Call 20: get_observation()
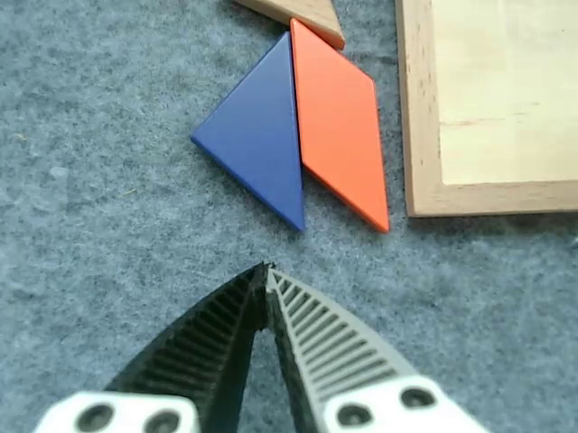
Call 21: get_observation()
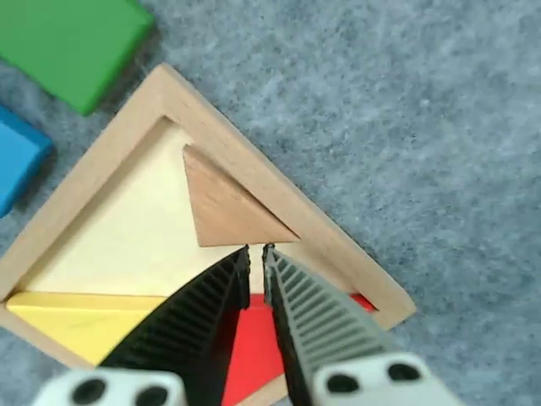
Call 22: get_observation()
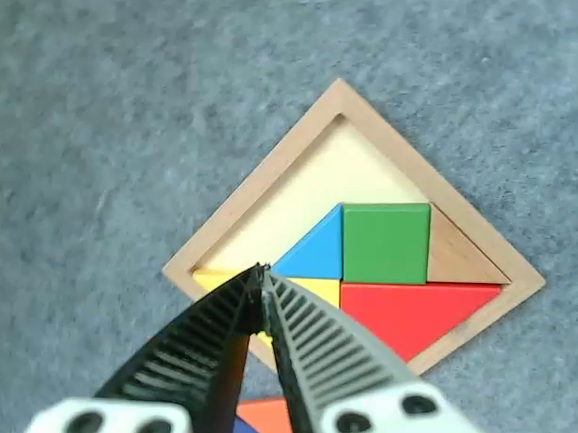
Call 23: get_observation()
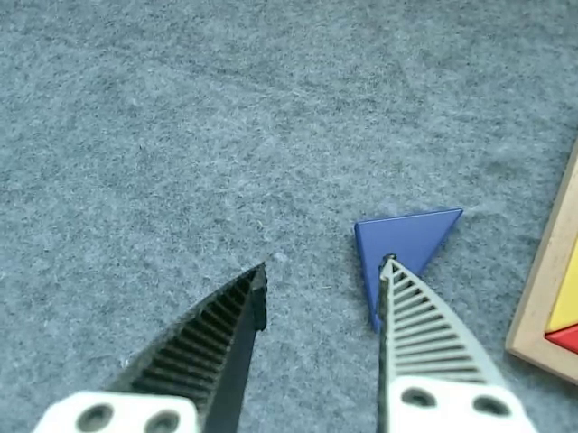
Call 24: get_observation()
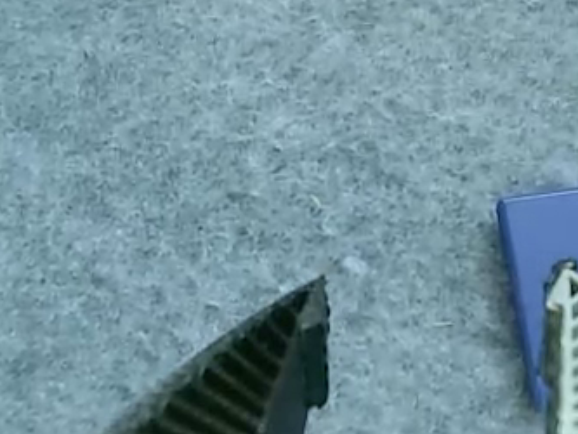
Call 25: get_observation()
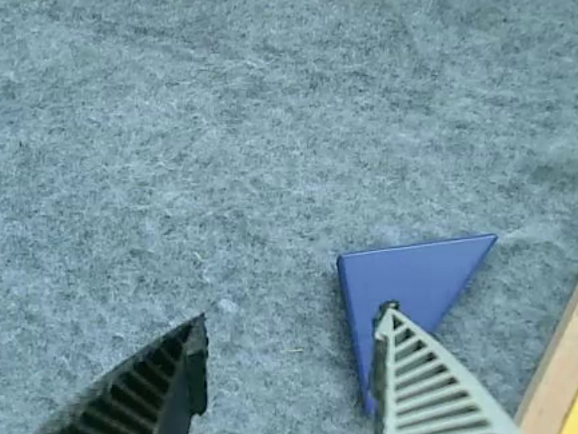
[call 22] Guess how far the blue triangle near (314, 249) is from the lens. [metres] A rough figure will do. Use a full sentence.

The blue triangle near (314, 249) lies at roughly 0.19 m from the camera.

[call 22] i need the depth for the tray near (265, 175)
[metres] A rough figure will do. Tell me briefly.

The tray near (265, 175) sits 0.18 m from the camera.

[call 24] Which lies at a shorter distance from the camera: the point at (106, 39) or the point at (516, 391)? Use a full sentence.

In the comparison between the point at (106, 39) and the point at (516, 391), the closer to the camera is the point at (516, 391).

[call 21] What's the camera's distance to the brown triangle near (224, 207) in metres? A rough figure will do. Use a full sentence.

Looking through the camera, the brown triangle near (224, 207) is about 0.13 m away.

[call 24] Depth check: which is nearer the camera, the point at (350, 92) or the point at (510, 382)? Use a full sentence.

Comparing the point at (350, 92) and the point at (510, 382), the smaller distance from the camera belongs to the point at (510, 382).

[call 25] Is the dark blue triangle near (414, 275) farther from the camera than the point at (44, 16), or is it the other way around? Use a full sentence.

Between the dark blue triangle near (414, 275) and the point at (44, 16), the one lying at greater depth is the point at (44, 16).

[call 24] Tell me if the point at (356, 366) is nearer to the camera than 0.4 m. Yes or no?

yes

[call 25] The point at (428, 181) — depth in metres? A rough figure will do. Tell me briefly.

The depth of the point at (428, 181) is 0.20 m.

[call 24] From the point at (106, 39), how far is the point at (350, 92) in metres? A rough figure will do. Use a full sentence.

The direct distance between the point at (106, 39) and the point at (350, 92) works out to 0.07 m.

